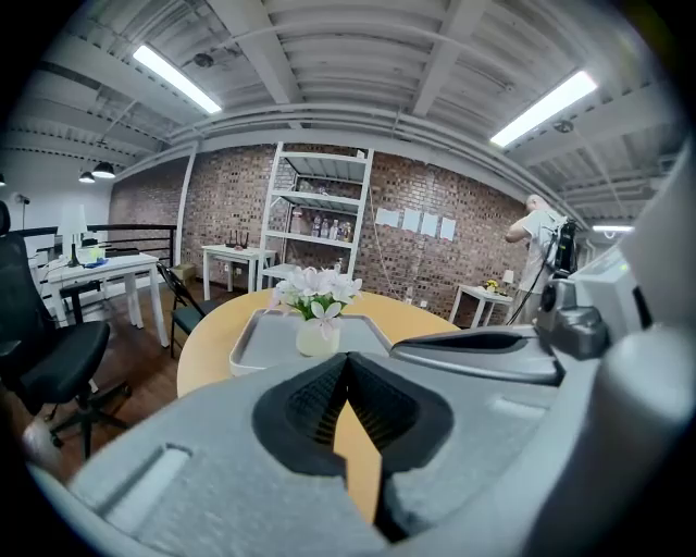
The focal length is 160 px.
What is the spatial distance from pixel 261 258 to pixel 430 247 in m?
2.199

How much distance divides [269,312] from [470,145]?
9.473 feet

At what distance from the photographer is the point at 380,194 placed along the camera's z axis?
2.085 metres

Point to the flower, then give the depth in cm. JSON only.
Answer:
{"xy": [314, 307], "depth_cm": 30.5}

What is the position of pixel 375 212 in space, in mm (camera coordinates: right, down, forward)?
(375, -866, 2133)

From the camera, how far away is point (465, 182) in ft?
6.538

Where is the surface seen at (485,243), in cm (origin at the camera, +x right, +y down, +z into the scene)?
(220.6, -53.3, 216.4)

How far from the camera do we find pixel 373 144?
1.952m

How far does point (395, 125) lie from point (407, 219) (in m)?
1.238

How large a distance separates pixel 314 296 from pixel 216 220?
2.984 meters

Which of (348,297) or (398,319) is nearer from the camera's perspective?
(348,297)

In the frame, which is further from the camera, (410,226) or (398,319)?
(410,226)

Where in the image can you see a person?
(534, 235)

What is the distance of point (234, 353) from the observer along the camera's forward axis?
0.911 feet

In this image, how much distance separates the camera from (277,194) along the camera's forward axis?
5.009 feet

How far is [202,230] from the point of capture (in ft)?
7.350

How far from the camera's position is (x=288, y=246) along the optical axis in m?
2.260

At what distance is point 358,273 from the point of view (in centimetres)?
229.3

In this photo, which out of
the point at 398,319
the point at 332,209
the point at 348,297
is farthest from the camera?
the point at 332,209
